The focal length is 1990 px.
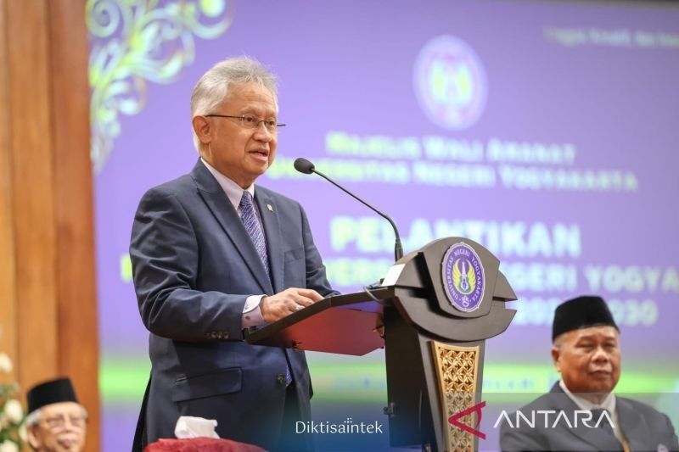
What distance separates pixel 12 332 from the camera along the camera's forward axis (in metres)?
7.40

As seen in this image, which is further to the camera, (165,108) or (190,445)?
(165,108)

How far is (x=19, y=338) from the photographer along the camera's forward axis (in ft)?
24.4

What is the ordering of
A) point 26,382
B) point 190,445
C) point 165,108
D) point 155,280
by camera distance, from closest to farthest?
point 190,445
point 155,280
point 26,382
point 165,108

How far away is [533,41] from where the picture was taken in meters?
10.7

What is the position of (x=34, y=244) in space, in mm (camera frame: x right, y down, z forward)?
(-1172, 72, 7637)

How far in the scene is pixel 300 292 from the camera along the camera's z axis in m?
5.28

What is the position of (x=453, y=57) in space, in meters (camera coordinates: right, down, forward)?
(0.60, -0.88, 10.38)

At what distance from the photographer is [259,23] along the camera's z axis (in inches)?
381

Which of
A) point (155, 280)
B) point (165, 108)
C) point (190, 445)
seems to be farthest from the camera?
point (165, 108)

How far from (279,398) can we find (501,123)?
186 inches

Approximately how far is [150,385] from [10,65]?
2.12 metres

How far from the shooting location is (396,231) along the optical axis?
5398 millimetres

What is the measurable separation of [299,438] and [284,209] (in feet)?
4.01

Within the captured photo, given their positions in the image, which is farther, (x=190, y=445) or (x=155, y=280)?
(x=155, y=280)

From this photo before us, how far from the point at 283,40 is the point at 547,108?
1650 mm

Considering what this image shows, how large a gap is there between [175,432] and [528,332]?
16.5 feet

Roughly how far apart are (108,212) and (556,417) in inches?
190

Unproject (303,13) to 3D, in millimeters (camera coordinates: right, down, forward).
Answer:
(-179, -1057, 9867)

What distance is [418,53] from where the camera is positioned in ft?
33.6

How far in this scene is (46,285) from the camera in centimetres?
764

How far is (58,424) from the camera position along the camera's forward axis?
189 inches

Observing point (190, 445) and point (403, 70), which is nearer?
point (190, 445)
